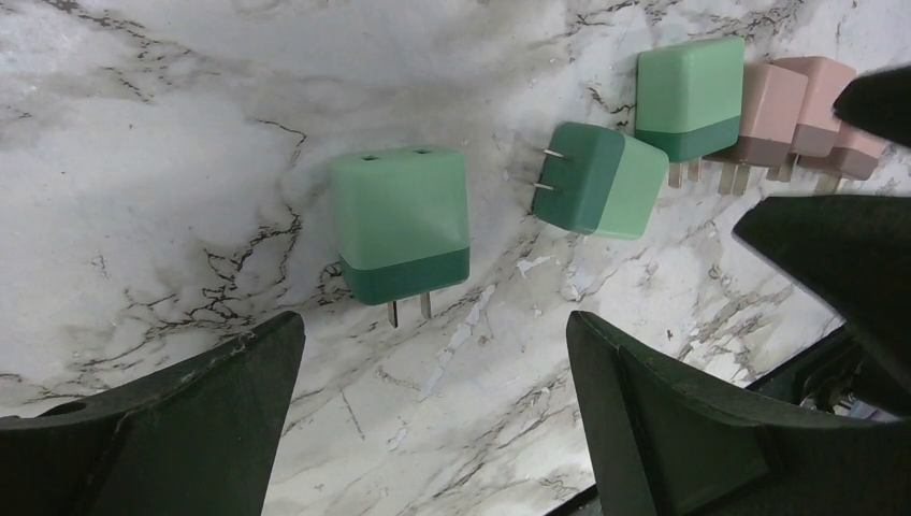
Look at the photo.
the on-screen vertical direction for getting the teal plug near column 400, row 190 to the marble near column 185, row 106 is up
from the camera's view, the teal plug near column 400, row 190 is, relative to the marble near column 185, row 106, on the right.
